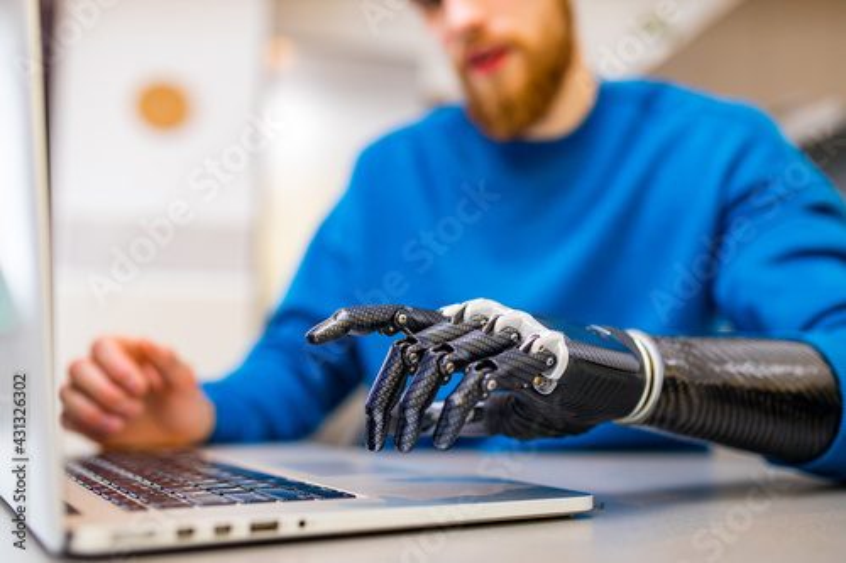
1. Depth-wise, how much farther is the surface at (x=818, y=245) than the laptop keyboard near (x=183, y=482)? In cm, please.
Approx. 29.4 cm
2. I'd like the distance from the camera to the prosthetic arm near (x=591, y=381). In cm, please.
Approx. 63.2 cm
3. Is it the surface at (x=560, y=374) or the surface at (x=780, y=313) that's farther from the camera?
The surface at (x=780, y=313)
